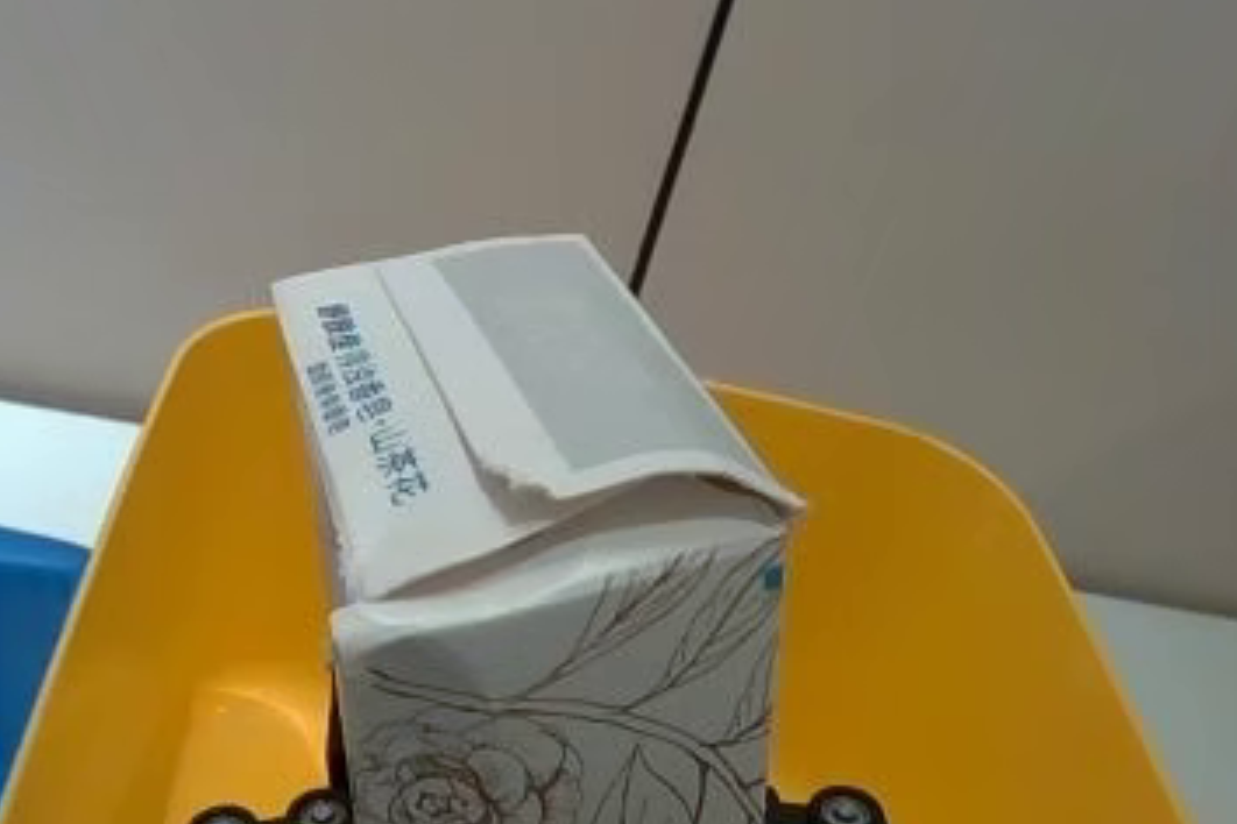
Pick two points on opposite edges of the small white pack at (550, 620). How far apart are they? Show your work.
True span: about 3.7 cm
Endpoints: (332, 654), (781, 586)
Span in pixels = sqrt((781 - 332)^2 + (654 - 586)^2) = 454 px
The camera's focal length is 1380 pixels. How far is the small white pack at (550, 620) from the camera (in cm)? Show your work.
Distance = focal length * true span / span in pixels = 1380 * 3.7 / 454 = 11.2 cm
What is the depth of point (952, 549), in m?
0.322
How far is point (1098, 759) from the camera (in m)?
0.269
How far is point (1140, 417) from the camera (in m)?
0.486
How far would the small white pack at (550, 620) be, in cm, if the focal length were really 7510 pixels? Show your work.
Distance = focal length * true span / span in pixels = 7510 * 3.7 / 454 = 61.2 cm
